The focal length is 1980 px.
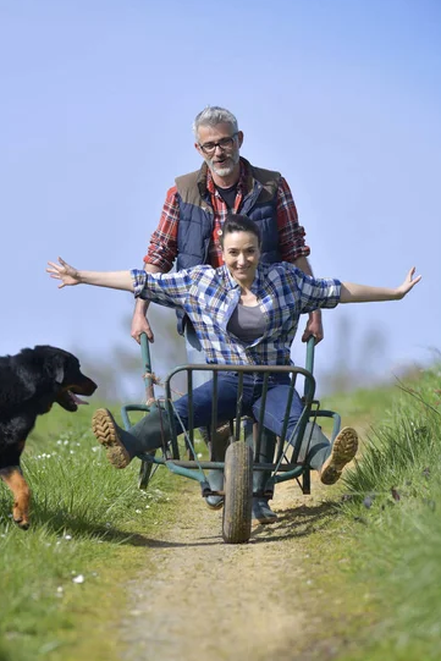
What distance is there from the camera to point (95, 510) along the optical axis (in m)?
11.0

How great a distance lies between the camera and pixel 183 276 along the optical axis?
10884 millimetres

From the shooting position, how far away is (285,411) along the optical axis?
1039 cm

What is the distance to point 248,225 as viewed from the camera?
34.1ft

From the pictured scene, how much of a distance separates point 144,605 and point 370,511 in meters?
2.18

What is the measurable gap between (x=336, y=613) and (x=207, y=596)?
0.91 m

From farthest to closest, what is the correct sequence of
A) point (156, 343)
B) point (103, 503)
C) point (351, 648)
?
point (156, 343) → point (103, 503) → point (351, 648)

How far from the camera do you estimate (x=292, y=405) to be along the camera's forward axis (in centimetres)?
1077

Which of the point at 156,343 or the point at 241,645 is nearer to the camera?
the point at 241,645

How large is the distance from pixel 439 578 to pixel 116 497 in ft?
18.7

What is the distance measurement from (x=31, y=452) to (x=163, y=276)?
15.6 feet

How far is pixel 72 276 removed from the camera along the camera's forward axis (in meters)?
10.7

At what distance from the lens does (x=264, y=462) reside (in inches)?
433

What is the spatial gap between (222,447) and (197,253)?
1371 millimetres

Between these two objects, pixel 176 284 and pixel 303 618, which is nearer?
pixel 303 618

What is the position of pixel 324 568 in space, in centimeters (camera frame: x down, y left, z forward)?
(105, -46, 874)

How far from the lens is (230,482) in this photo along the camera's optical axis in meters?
9.62

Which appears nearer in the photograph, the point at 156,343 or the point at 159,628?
the point at 159,628

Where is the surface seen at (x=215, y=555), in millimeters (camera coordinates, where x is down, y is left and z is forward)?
(1113, 24, 9790)

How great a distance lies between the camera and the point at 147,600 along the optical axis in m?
8.05

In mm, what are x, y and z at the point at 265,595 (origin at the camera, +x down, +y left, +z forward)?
(1082, -185, 8072)

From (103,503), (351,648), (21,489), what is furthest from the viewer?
(103,503)

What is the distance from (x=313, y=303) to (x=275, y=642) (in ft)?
14.5
